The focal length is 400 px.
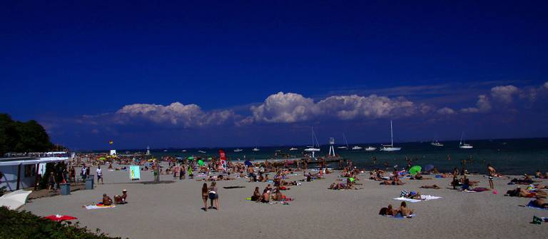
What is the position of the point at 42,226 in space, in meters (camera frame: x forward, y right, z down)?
(7.85, -4.51, 2.08)

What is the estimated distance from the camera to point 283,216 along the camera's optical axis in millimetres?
14609

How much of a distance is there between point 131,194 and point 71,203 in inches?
172

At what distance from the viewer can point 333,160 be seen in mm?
65062

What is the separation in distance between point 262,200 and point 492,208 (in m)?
9.31

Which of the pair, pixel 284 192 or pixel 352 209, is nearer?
pixel 352 209

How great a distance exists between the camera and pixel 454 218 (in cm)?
1359

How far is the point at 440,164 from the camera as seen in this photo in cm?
5166

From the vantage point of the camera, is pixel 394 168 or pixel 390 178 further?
pixel 394 168

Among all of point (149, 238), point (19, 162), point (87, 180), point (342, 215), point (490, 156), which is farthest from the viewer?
point (490, 156)

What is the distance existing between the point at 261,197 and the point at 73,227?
36.6 feet

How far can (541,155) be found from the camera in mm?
65188

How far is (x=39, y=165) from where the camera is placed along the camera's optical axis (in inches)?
932

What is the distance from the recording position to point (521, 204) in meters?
16.2

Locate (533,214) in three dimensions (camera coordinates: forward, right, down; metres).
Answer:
(13.92, 8.95, 3.28)

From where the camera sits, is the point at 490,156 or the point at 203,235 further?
the point at 490,156

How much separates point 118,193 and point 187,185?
6021mm

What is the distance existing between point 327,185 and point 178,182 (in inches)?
440

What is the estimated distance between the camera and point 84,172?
30500 mm

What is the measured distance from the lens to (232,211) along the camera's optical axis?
632 inches

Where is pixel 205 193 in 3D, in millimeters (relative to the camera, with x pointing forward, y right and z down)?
(16234, -2772, 2988)

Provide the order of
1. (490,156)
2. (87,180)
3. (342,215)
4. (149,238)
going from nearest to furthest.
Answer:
(149,238) → (342,215) → (87,180) → (490,156)

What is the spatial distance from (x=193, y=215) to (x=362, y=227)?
6504mm
